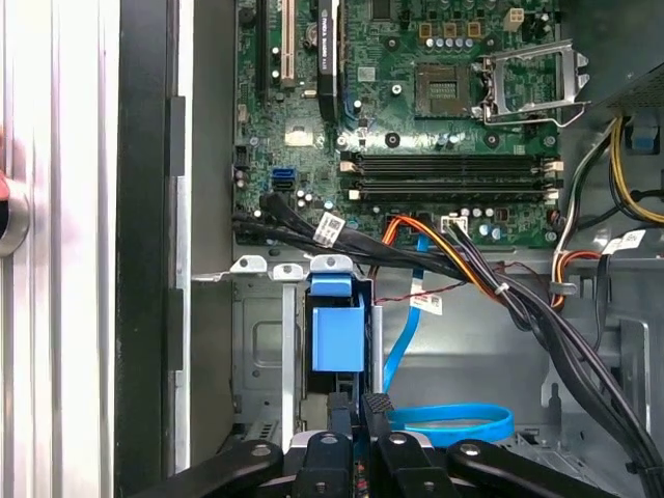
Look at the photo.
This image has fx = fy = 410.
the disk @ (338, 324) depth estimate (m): 0.17
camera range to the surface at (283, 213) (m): 0.25
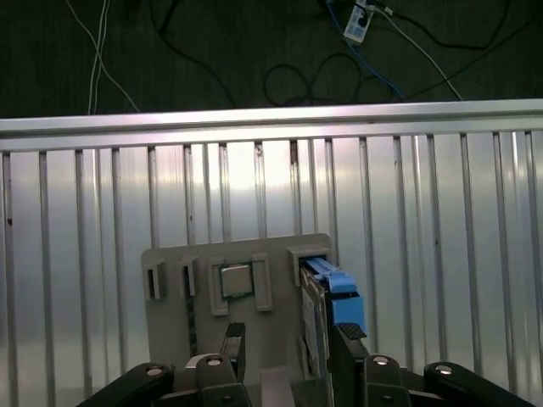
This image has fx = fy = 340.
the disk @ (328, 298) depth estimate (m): 0.22
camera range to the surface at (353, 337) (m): 0.14
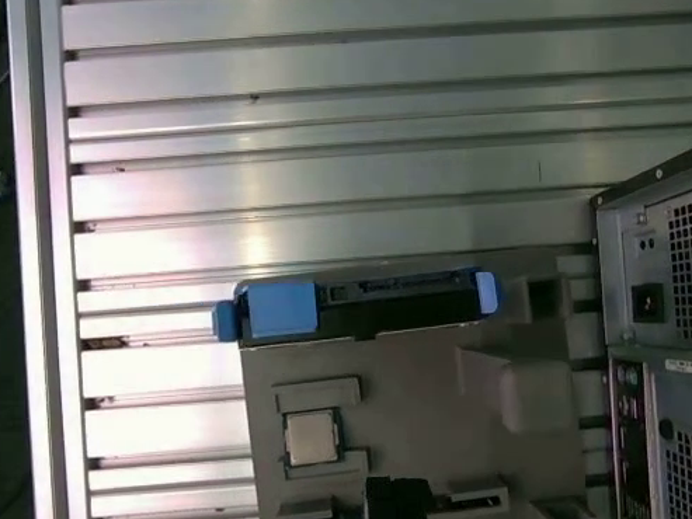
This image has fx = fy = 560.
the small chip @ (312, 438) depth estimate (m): 0.35
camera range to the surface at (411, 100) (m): 0.39
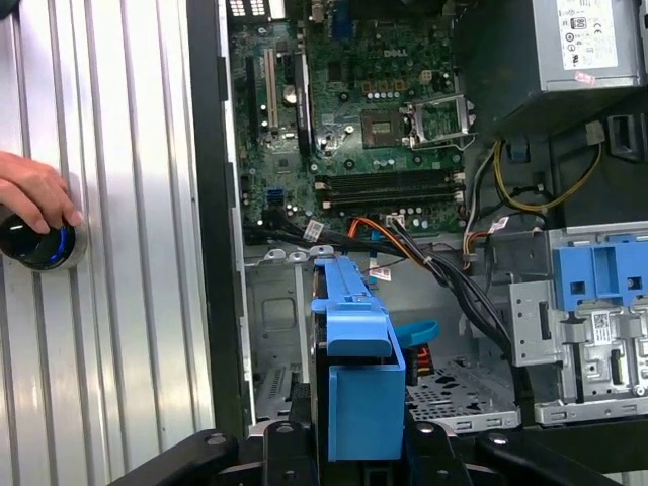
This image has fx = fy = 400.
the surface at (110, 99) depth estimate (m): 0.45
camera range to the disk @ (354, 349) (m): 0.11
